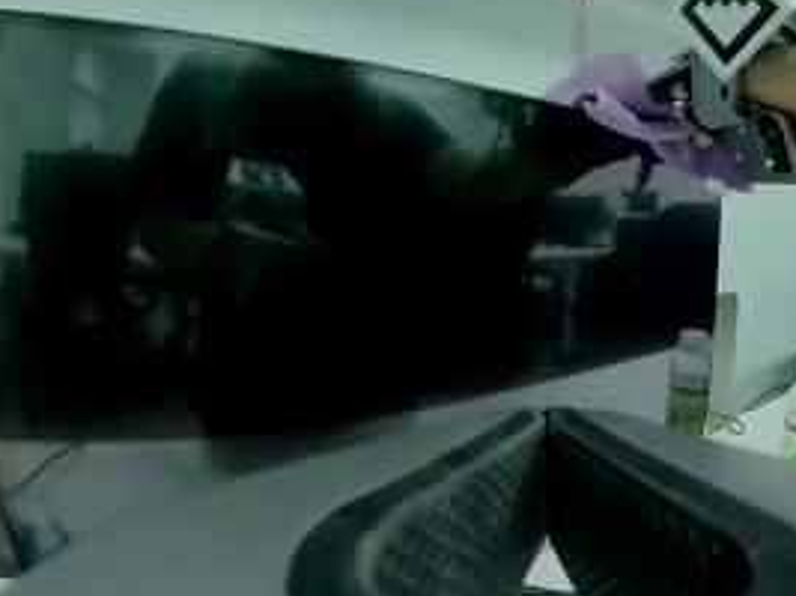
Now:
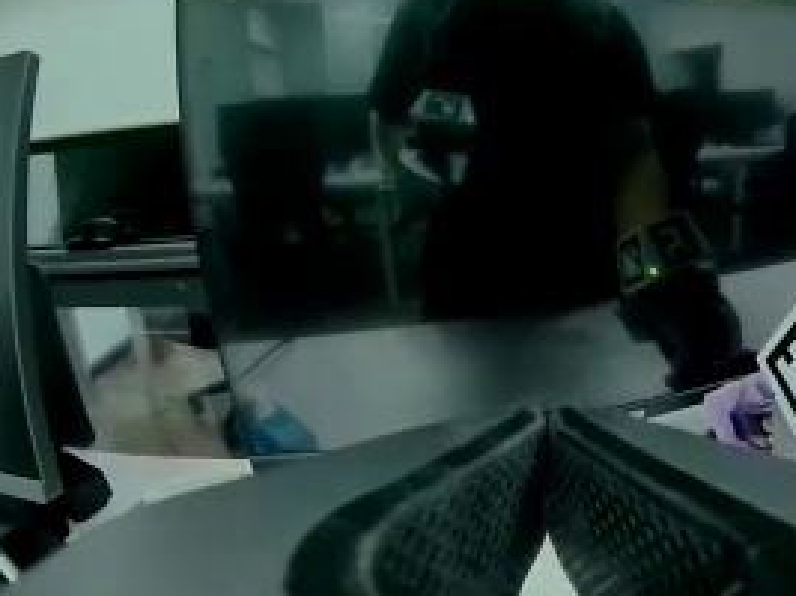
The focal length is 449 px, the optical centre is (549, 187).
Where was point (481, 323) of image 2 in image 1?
[297, 428]
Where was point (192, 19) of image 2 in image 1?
[8, 47]
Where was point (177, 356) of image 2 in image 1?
out of view
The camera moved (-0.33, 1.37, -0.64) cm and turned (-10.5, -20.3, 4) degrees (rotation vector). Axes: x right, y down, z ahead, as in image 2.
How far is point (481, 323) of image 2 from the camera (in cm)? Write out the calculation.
In image 1: (297, 428)
Lens distortion: too large to triangulate
Depth ≈ 34.0 cm
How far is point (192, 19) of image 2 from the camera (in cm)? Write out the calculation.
In image 1: (8, 47)
Lens distortion: too large to triangulate
Depth ≈ 25.3 cm
